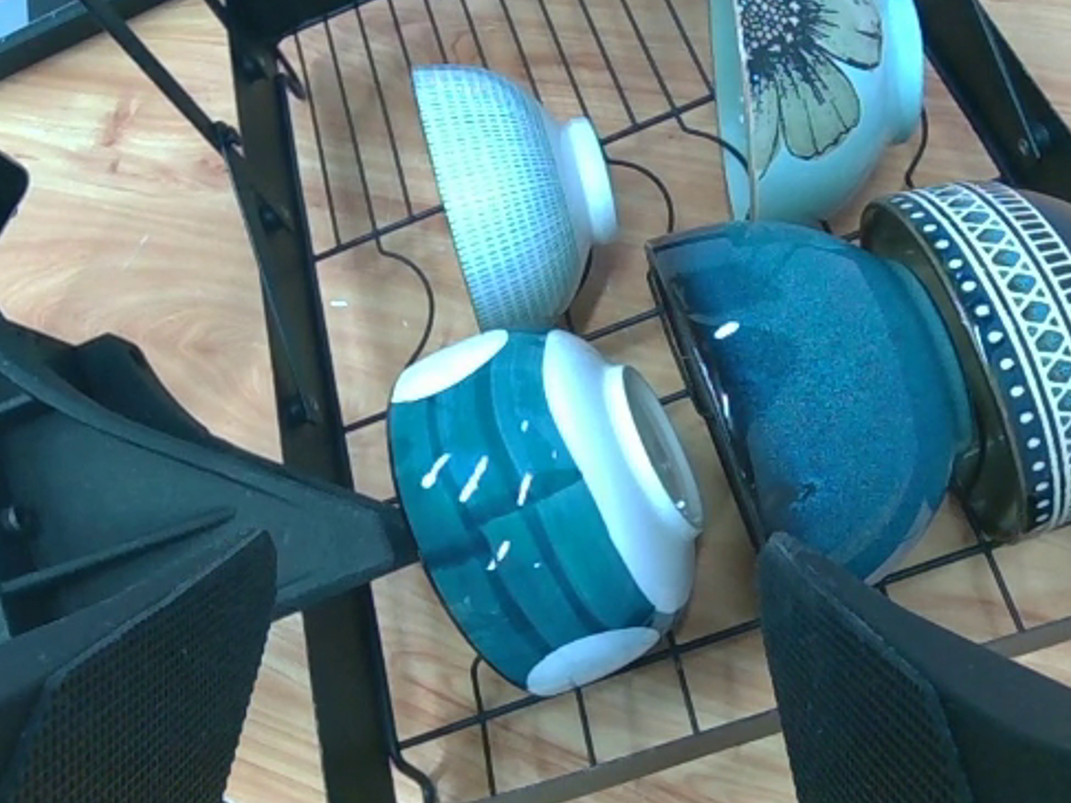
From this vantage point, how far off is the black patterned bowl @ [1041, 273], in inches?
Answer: Approx. 9.4 inches.
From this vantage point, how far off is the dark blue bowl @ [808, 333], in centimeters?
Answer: Approx. 24.4 centimeters.
